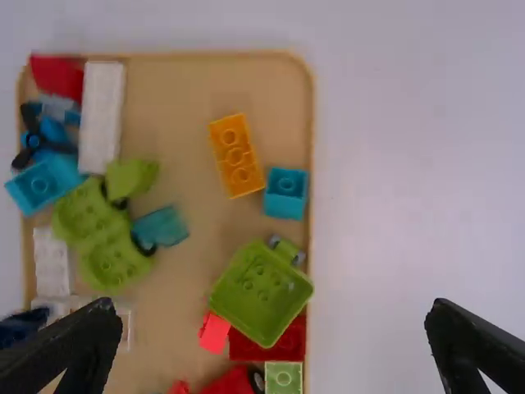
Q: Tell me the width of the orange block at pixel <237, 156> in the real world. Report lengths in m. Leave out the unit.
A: 0.034
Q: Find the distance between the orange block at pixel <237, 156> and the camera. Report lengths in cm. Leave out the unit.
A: 26.7
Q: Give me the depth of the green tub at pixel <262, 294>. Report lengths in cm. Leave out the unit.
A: 25.8
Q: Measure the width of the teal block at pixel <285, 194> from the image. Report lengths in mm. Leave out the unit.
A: 34
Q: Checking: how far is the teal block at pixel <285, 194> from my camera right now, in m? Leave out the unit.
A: 0.264
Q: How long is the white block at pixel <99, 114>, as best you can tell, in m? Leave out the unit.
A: 0.096
